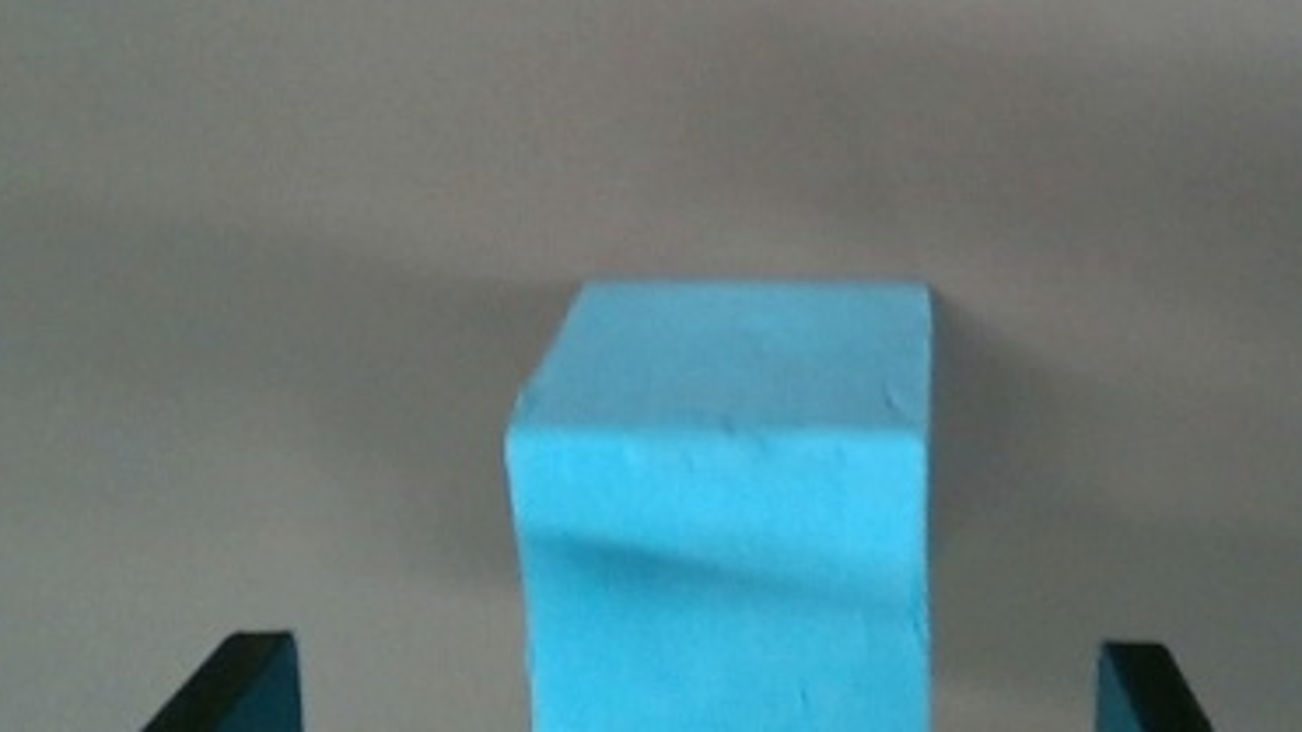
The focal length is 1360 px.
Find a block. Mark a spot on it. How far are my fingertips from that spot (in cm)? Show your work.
Where the fingertips would meet: at (710, 670), depth: about 16.4 cm
Block: at (715, 450), depth: about 18.1 cm
Forward = object depth - fingertip depth = 18.1 - 16.4 = 1.7 cm
Right of the fingertips: about 0.0 cm
Down from the fingertips: about -2.3 cm
Straight-line distance = sqrt(forward^2 + right^2 + down^2) = sqrt(1.7^2 + 0.0^2 + (-2.3)^2) = 2.9 cm
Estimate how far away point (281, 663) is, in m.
0.145
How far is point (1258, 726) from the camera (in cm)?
26.0
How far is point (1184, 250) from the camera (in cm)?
23.2
